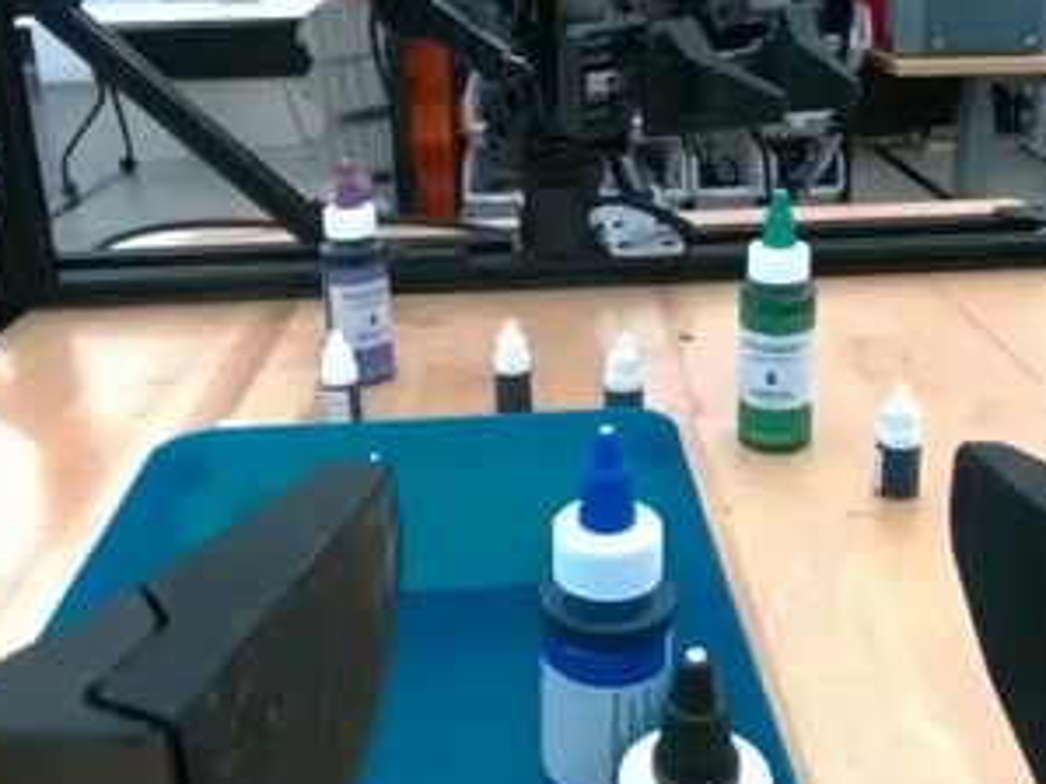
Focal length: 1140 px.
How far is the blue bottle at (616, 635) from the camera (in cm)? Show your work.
Physical size ≈ 3.1 cm
Endpoints: (543, 635), (669, 635)
Size in the image = 669 - 543 = 126 px
Depth = focal length · physical size / size in the image = 1140 · 3.1 / 126 = 28.0 cm
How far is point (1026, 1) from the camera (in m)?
2.19
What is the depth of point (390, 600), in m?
0.10
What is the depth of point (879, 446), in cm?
48.6
